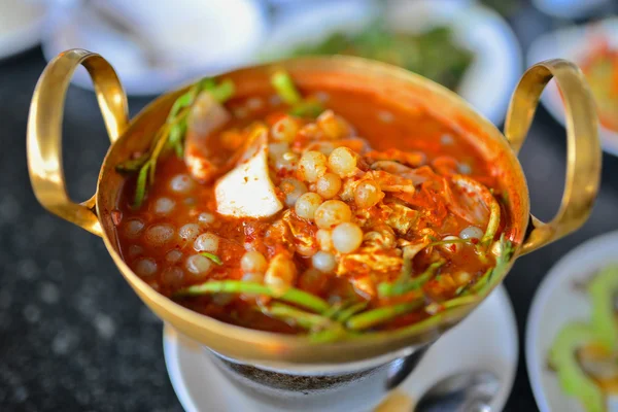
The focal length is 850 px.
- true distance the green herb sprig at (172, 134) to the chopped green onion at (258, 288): 9.9 centimetres
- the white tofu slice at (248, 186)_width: 2.6 centimetres
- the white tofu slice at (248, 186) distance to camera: 33.5 centimetres
